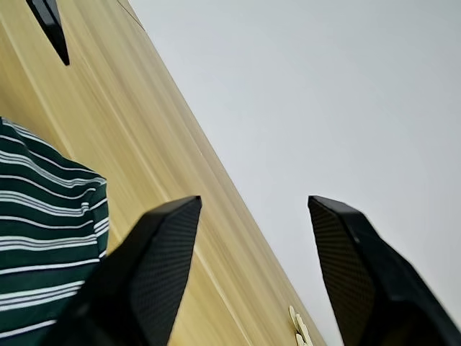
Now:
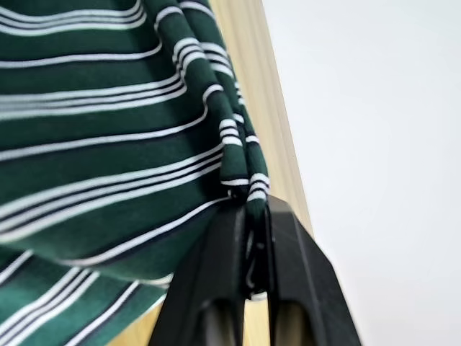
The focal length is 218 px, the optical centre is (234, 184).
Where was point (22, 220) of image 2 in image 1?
out of view
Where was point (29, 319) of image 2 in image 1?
out of view
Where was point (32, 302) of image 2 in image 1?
out of view
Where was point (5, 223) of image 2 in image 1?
out of view
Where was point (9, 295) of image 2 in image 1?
out of view
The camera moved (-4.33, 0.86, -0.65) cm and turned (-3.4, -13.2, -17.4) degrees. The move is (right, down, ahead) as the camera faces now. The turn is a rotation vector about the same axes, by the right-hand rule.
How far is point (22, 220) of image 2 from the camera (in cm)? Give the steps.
Same point in image 1: out of view, so can't triangulate
Depth by eye ≈ 8.4 cm
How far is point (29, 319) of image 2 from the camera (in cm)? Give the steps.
Same point in image 1: out of view, so can't triangulate
Depth by eye ≈ 9.1 cm
